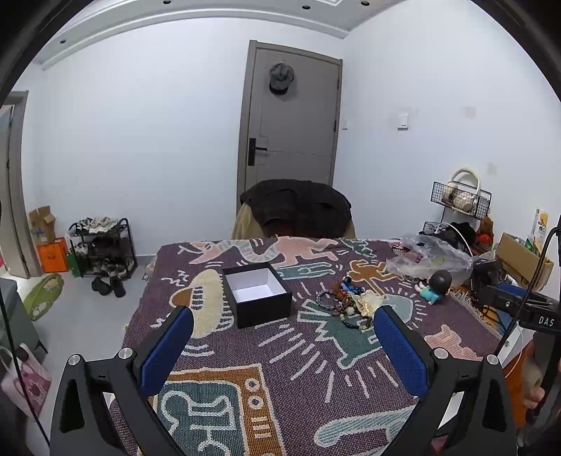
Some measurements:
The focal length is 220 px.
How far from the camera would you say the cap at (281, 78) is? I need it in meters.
1.34 m.

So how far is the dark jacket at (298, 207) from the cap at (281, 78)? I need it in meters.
1.24 m.

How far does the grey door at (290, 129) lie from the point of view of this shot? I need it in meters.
1.67 m.

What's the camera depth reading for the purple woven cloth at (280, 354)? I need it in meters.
0.31 m.

